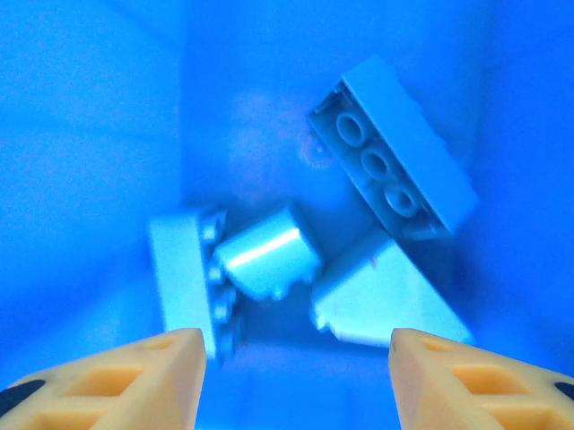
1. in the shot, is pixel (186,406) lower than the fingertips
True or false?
true
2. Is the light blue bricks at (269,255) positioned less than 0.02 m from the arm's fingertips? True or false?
false
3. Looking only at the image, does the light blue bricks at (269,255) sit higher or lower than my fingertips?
higher
